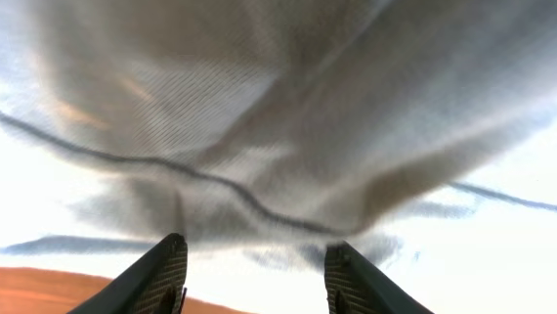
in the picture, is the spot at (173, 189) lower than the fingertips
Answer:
Nope
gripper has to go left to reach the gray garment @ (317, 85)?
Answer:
Nope
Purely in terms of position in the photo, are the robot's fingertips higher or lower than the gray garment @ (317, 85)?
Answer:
Lower
